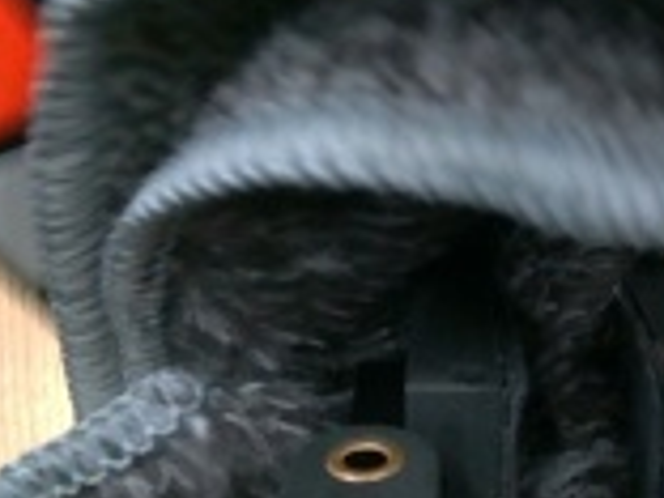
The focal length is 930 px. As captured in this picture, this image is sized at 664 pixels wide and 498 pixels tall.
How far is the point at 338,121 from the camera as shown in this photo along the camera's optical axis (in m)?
0.071

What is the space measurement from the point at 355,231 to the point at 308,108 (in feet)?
0.066

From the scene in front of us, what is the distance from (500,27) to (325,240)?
0.091 ft

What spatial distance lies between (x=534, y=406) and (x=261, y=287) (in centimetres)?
2.9

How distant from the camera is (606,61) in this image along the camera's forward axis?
0.211 feet

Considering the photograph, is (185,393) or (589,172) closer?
(589,172)

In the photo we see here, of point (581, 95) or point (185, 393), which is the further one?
point (185, 393)

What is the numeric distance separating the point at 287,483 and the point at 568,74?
0.036 meters

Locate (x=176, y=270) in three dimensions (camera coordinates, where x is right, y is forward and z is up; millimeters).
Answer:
(-14, 90, -2)

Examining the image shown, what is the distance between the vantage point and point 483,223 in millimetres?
91

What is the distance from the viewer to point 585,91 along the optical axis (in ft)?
0.213

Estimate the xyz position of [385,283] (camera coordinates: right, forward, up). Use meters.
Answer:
(0.006, 0.092, -0.003)

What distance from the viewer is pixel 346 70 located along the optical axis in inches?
2.82

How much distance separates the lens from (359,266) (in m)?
0.091

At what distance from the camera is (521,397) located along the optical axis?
7.9 cm

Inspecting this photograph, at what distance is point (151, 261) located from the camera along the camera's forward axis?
0.087 metres
